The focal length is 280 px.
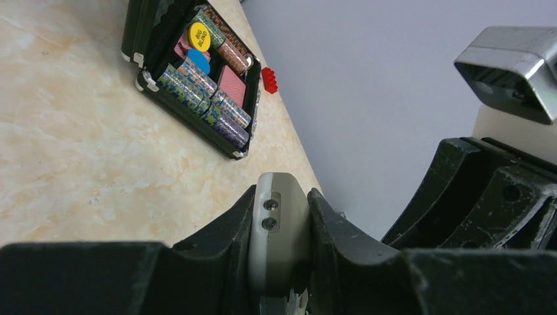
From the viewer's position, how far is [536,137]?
141 millimetres

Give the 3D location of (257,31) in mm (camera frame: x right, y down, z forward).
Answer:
(-78, -389, 870)

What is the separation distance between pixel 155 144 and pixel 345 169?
1.862ft

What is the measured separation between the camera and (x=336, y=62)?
782 millimetres

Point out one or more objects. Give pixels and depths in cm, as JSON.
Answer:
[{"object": "remote control", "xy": [279, 252], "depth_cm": 9.1}]

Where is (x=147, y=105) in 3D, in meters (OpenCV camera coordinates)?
(-0.194, -0.075, 0.404)

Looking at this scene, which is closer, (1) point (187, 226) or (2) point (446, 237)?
(2) point (446, 237)

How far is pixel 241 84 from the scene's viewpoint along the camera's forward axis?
1.977 feet

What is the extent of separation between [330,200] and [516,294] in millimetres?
856

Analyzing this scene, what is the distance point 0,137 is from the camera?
0.833ft

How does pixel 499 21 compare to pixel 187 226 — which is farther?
pixel 499 21

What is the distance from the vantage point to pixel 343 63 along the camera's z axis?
0.775 metres

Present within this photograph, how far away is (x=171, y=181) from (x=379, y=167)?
1.894ft

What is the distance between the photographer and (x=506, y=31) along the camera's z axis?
13.1cm

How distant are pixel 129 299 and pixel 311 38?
854 mm

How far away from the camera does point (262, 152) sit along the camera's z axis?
2.013 ft

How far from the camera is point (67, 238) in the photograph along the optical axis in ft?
0.881

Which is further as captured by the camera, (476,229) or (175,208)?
(175,208)
